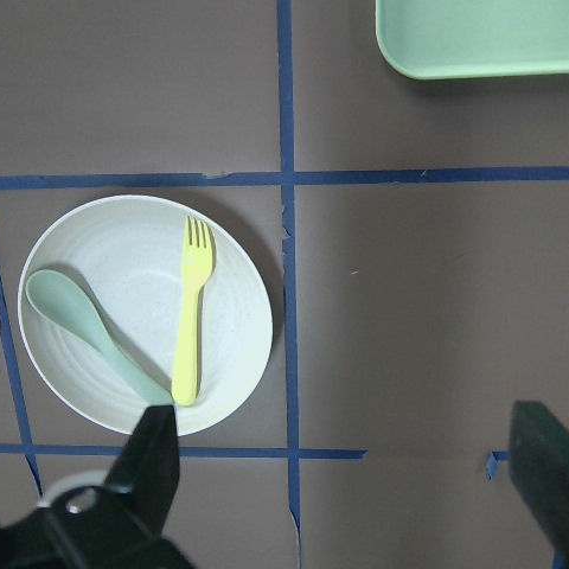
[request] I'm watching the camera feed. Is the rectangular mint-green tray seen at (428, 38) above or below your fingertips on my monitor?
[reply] above
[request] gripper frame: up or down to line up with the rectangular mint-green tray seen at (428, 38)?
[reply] up
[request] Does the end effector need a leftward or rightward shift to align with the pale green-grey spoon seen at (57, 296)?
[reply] left
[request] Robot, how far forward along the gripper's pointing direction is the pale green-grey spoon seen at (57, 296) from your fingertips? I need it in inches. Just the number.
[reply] 10.5
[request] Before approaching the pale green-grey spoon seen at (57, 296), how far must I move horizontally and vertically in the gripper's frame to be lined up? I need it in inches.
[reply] left: 8.2 / down: 1.1
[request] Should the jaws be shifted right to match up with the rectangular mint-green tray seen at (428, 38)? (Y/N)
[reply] Y
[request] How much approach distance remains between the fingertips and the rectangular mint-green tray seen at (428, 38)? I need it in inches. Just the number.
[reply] 9.8
